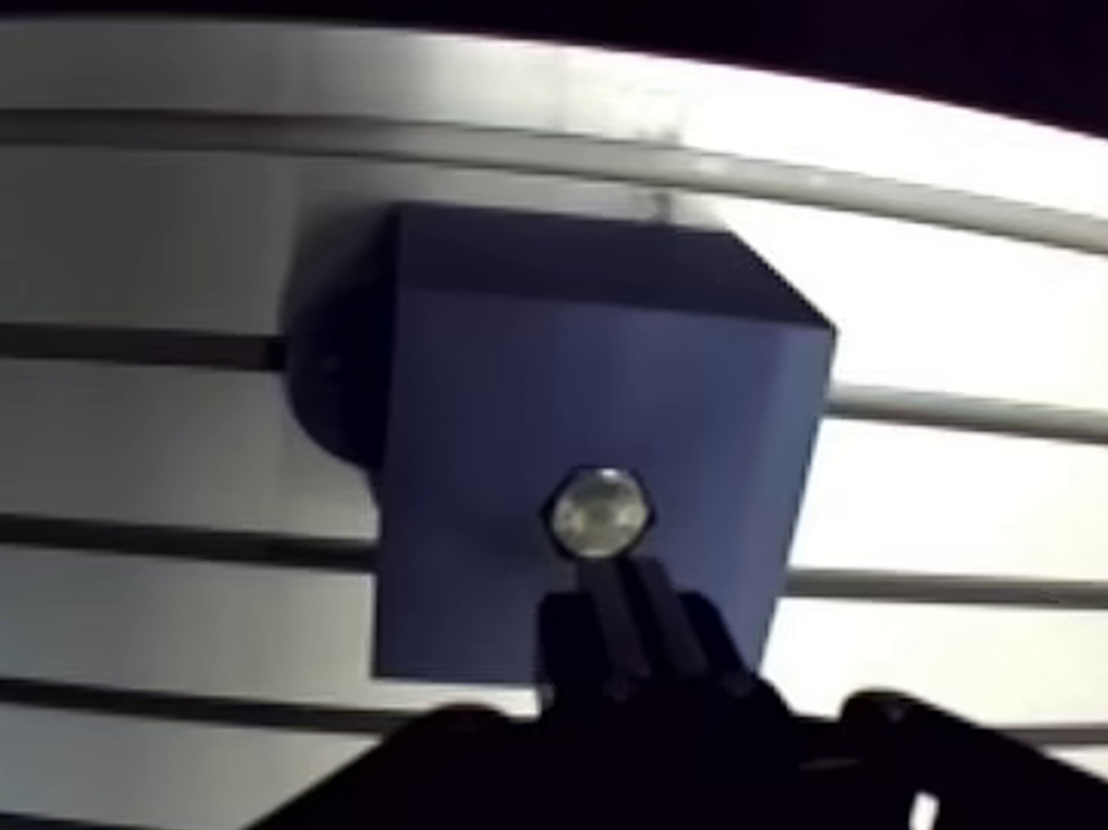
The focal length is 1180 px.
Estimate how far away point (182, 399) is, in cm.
26.7
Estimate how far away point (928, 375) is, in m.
0.26
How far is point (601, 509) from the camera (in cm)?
19.9
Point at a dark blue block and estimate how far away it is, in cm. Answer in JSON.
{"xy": [610, 344], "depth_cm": 18.7}
